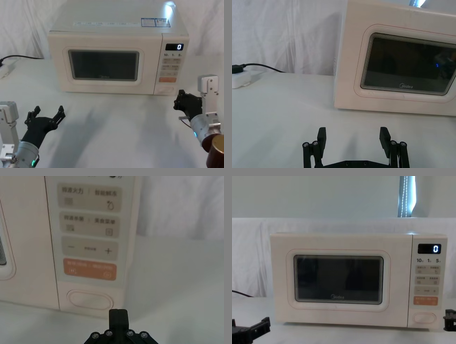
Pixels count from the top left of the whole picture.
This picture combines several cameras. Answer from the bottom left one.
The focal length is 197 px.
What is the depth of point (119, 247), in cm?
20.4
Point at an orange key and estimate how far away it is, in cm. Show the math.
Pixel: (90, 269)
Endpoints: (63, 265), (116, 272)
Size in the image = √((116 − 63)² + (272 − 265)²) = 53 px
True size ≈ 6.0 cm
Depth = focal length × true size / size in the image = 197 × 6.0 / 53 = 22.3 cm
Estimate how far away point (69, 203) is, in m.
0.183
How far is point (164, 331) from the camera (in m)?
0.252
